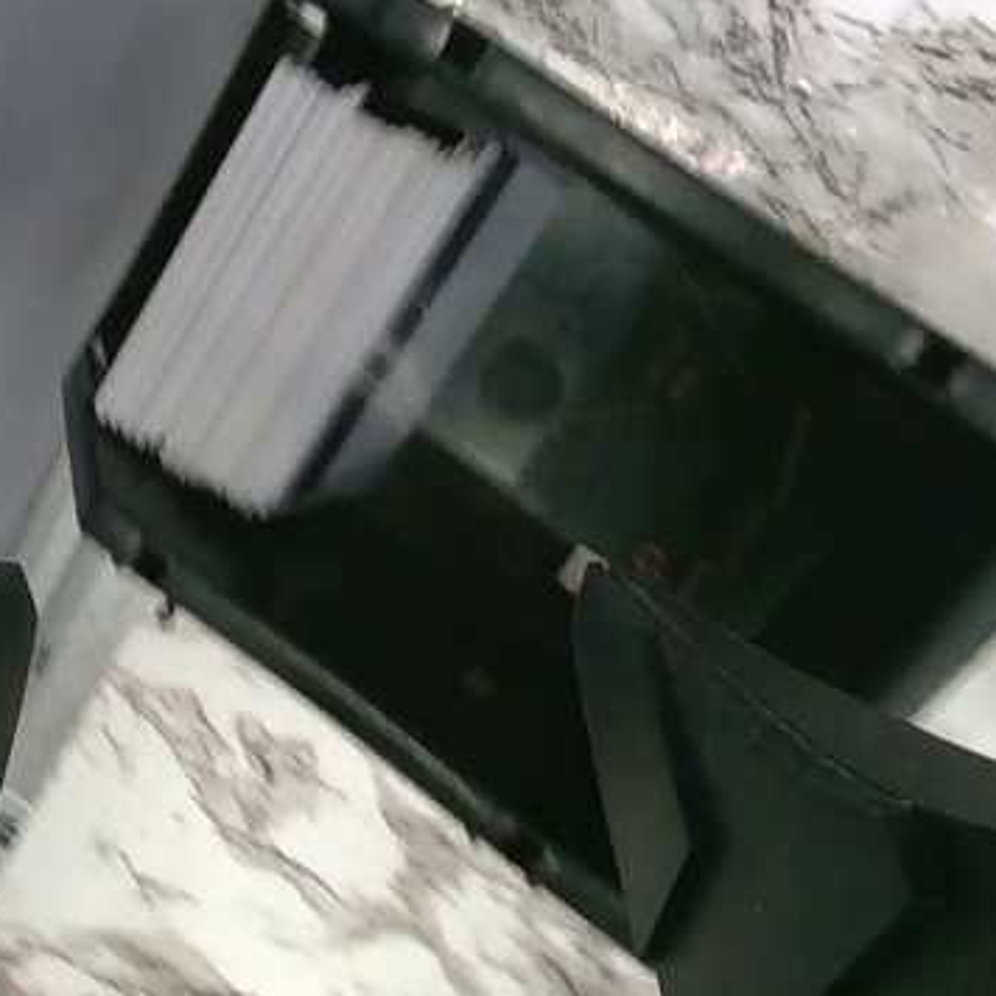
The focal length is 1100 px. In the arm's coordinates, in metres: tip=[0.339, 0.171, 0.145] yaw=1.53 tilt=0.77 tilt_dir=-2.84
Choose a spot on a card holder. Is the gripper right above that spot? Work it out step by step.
Card holder: pixel (902, 373)
Going straight down, the gripper lands at: (485, 451)
Gap right in the image ~ 0.080 m
Gap up in the image ~ 0.029 m
Image right, in the arm's axes = (cos(yaw), sin(yaw)) = (cos(1.53), sin(1.53)) = (0.041, 0.999)
Image up, in the arm's axes = (-sin(yaw), cos(yaw)) = (-0.999, 0.041)
Move = gap right * image right + gap up * image up = 0.080 * (0.041, 0.999) + 0.029 * (-0.999, 0.041) = (-0.026, 0.081) m
Goal = tip + move = (0.339, 0.171) + (-0.026, 0.081) = (0.313, 0.252) m
Length of the move = sqrt((-0.026)**2 + 0.081**2) = 0.085 m
Lined up (within 0.02 m)? 0.085 >= 0.02, so no
